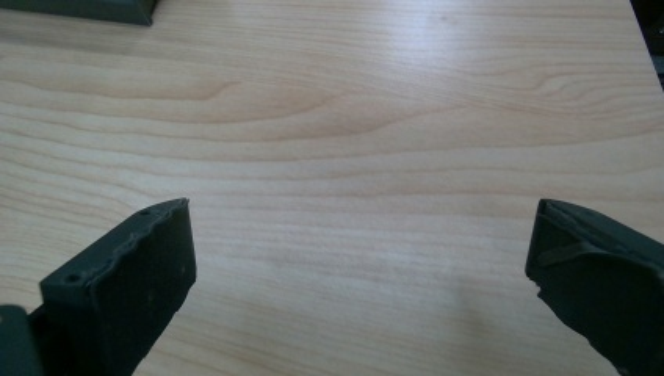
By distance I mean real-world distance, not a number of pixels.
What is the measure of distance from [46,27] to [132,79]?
0.079 meters

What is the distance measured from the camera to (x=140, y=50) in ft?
0.605

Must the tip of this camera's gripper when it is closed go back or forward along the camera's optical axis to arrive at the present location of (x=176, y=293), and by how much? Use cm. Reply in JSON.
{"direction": "back", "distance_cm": 3.4}

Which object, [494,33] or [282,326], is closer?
[282,326]

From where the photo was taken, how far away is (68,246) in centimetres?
13.2

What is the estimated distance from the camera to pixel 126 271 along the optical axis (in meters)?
0.062

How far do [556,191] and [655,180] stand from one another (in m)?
0.039

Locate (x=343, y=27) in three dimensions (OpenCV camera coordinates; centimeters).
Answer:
(0.7, -8.7, 18.5)

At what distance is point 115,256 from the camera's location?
0.199 ft

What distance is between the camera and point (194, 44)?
0.606 feet

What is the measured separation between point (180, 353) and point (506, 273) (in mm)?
114

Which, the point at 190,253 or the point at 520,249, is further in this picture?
the point at 520,249

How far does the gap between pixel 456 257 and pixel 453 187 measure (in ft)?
0.095

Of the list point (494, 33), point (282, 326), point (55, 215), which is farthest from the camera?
point (494, 33)

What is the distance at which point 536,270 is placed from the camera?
0.267 feet

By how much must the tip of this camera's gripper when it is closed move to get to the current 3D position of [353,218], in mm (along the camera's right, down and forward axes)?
(0, 5, 19)

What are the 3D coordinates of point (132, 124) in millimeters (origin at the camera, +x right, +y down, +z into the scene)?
(-94, -30, 160)

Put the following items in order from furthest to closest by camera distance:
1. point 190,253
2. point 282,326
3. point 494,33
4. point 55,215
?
point 494,33 > point 55,215 > point 282,326 > point 190,253

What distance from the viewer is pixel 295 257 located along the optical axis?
12.5 centimetres

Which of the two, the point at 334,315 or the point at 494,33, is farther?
the point at 494,33

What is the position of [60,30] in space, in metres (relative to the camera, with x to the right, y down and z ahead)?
(-0.157, -0.091, 0.196)

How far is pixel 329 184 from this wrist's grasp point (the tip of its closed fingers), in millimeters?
29

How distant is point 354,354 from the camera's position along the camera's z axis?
0.109 meters

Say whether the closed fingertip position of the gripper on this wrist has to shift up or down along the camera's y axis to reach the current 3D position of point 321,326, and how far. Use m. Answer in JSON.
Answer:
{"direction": "down", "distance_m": 0.040}

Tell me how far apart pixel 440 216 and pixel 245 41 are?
13.8 cm

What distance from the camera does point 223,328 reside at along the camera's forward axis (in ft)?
0.376

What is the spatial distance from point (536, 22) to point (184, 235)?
0.659 feet
